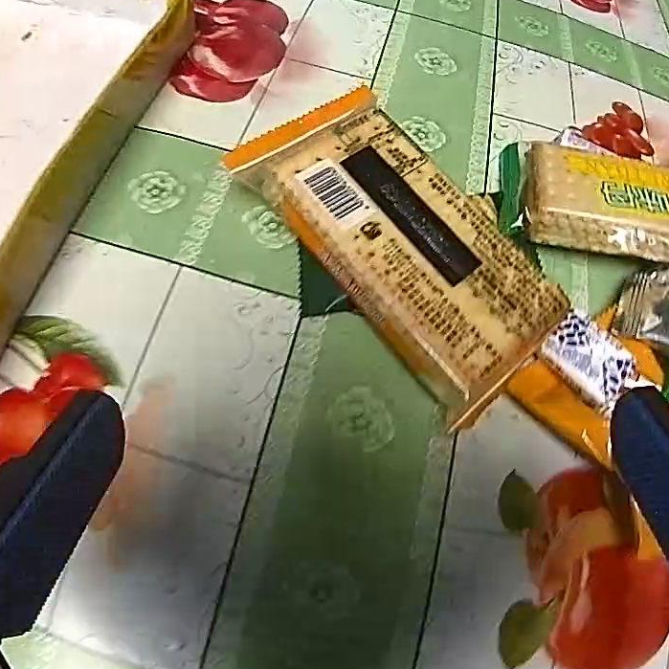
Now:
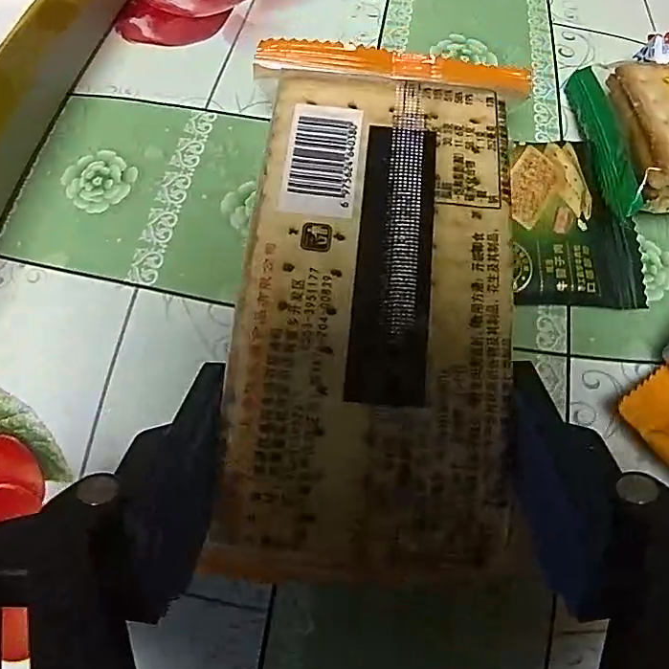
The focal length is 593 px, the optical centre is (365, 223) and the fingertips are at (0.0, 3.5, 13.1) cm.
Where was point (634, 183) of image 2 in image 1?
[517, 217]
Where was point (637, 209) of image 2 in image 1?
[519, 235]
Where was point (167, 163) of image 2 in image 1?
[206, 185]
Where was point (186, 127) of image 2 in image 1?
[220, 163]
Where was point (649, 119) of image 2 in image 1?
[540, 178]
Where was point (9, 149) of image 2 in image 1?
[95, 163]
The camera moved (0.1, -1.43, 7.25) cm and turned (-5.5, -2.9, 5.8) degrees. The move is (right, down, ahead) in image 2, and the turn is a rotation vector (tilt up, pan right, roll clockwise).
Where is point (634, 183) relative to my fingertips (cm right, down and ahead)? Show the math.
Same point in image 1: (517, 217)
Lens distortion: too large to triangulate
Depth by eye ≈ 14.1 cm
Right of the camera ≈ 6.9 cm
Down from the camera ≈ -1.0 cm
Offset = (right, down, depth) - fingertips = (6.9, -1.0, 14.1) - (0.0, 3.5, 13.1) = (6.9, -4.5, 1.0) cm
Is that point where the fingertips would close? no
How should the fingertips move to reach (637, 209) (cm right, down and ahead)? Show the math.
Same point in image 1: (519, 235)
Lens distortion: too large to triangulate
Depth by eye ≈ 14.4 cm
Right of the camera ≈ 7.2 cm
Down from the camera ≈ -0.4 cm
Offset = (right, down, depth) - fingertips = (7.2, -0.4, 14.4) - (0.0, 3.5, 13.1) = (7.2, -3.9, 1.3) cm
Is that point where the fingertips would close? no
